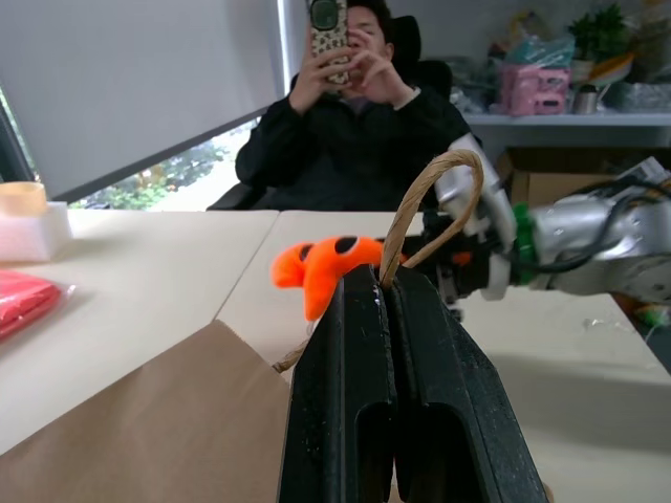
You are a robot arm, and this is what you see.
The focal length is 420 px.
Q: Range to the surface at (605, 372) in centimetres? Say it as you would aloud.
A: Thirty-three centimetres
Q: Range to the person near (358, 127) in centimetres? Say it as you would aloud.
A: Ninety-two centimetres
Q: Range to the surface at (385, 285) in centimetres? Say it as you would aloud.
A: Eight centimetres
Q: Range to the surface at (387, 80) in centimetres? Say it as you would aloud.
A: Eighty-three centimetres
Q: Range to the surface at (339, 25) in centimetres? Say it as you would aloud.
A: Seventy-six centimetres
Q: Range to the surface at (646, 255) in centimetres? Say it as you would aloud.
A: Twenty-six centimetres
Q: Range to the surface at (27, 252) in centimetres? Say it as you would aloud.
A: Fifty-three centimetres
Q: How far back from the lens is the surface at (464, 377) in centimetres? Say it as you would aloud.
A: Six centimetres
